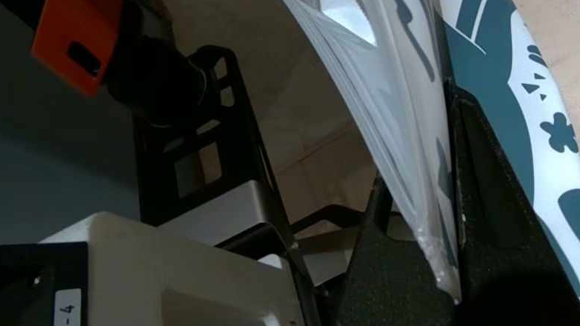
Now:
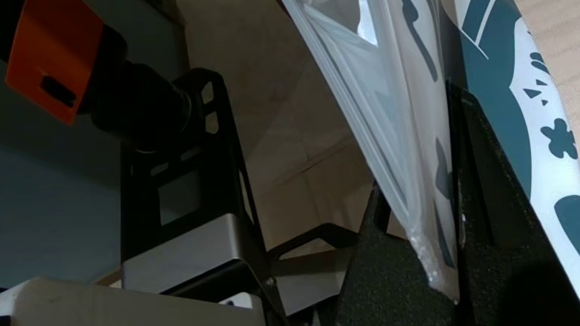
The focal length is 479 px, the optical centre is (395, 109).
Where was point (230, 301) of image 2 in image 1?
[263, 261]
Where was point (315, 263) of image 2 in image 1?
[325, 243]
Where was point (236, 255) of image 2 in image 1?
[262, 219]
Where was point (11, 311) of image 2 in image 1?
[87, 238]
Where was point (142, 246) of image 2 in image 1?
[165, 217]
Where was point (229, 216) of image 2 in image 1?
[252, 183]
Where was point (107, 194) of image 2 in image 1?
[105, 185]
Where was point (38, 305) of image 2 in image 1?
[108, 236]
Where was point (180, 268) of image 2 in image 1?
[206, 235]
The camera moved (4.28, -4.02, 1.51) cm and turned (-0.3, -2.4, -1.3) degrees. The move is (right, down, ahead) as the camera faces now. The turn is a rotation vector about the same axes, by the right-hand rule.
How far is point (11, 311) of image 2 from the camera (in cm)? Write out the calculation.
Match in image 1: (87, 238)
Lens distortion: small
Without the rotation = (87, 238) rotated by (0.3, 2.4, 1.3) degrees = (112, 225)
Disparity in x = 112 − 11 = 101 px
Pixels from centre = 112 − 395 = -283 px
Depth = (focal length × move right − pixels from centre × move ahead) ÷ disparity = (479 × 4.28 − (-283) × 1.51) ÷ 101 = (2050.12 − (-427.33)) ÷ 101 = 2477.45 ÷ 101 = 24.5 cm
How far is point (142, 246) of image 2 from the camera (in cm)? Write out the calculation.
Match in image 1: (165, 217)
Lens distortion: small
Without the rotation = (165, 217) rotated by (0.3, 2.4, 1.3) degrees = (187, 207)
Disparity in x = 187 − 142 = 45 px
Pixels from centre = 187 − 395 = -208 px
Depth = (focal length × move right − pixels from centre × move ahead) ÷ disparity = (479 × 4.28 − (-208) × 1.51) ÷ 45 = (2050.12 − (-314.08)) ÷ 45 = 2364.2 ÷ 45 = 52.5 cm
